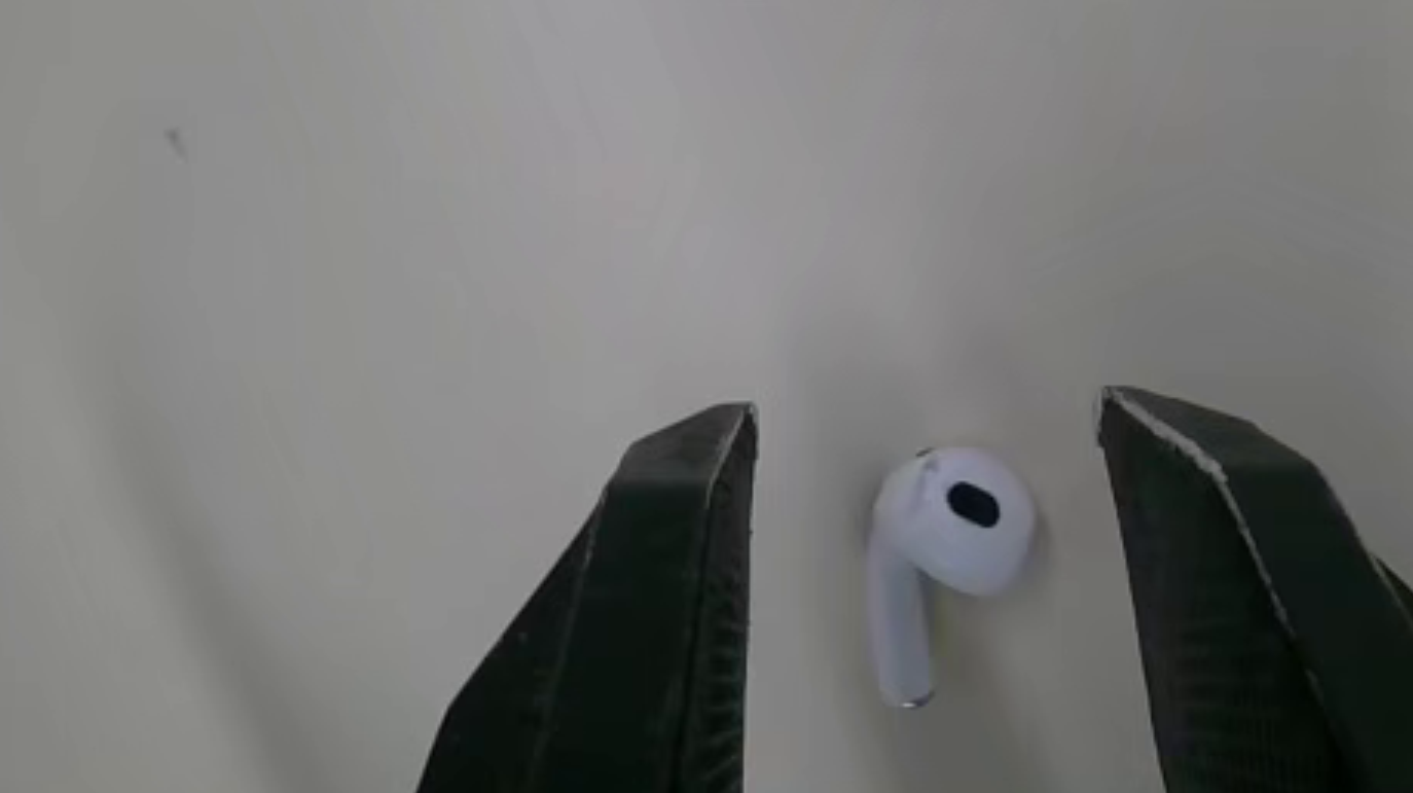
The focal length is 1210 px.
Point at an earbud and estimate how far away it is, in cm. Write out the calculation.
Position in the image: (957, 513)
Endpoints: (871, 638), (998, 464)
Size in pixels = √((998 - 871)² + (638 - 464)²) = 215 px
True size ≈ 2.4 cm
Distance = focal length · true size / size in pixels = 1210 · 2.4 / 215 = 13.5 cm
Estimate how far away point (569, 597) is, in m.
0.072
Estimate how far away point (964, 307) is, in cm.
13.3
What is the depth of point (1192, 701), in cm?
7.8
